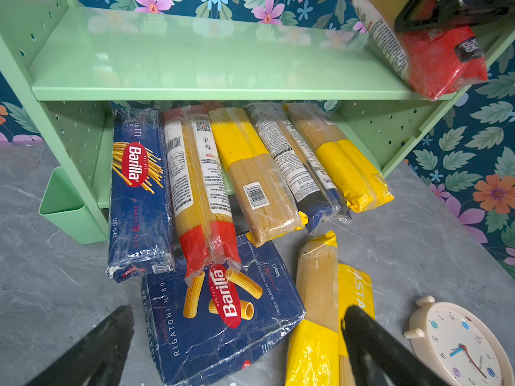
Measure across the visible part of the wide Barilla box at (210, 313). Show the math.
Real span: about 20.3 cm
Edges: (149, 341), (290, 277)
Apparent span = sqrt((290 - 149)^2 + (341 - 277)^2) = 155 px
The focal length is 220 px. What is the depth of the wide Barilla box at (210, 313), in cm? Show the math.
Distance from the camera = focal length * real span / apparent span = 220 * 20.3 / 155 = 28.8 cm
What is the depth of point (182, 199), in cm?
27.7
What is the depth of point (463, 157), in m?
0.567
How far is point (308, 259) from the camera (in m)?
0.374
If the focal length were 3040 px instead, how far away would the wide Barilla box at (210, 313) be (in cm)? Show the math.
Distance from the camera = focal length * real span / apparent span = 3040 * 20.3 / 155 = 398.1 cm
